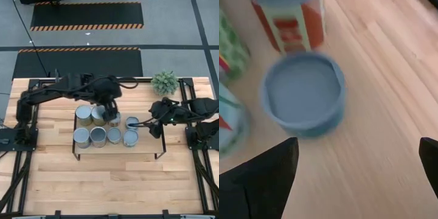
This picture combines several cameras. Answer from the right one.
The left/right gap between the gripper fingers and the short blue-grey-topped can at <304, 91> measures 4 cm left.
In the camera picture, the vertical way to aim at the short blue-grey-topped can at <304, 91> is up.
The gripper's remaining advance to be level with the short blue-grey-topped can at <304, 91> is 5 cm.
